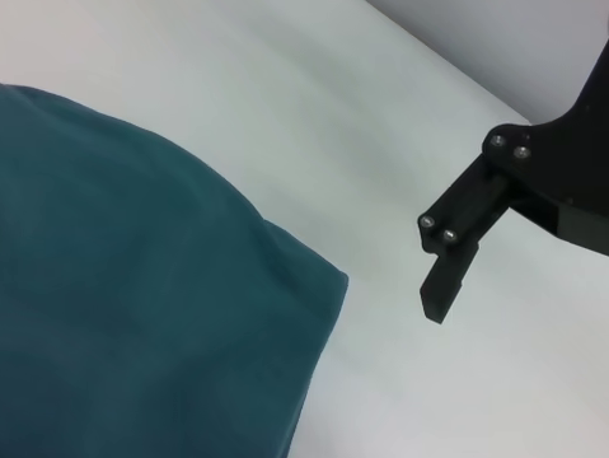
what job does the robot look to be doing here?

Handling or folding cloth

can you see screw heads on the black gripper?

Yes, there are screw heads visible on it.

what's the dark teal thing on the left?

It's a piece of fabric, possibly a garment.

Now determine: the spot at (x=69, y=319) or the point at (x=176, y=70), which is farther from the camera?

the point at (x=176, y=70)

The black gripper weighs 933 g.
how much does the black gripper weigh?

It weighs 933 g.

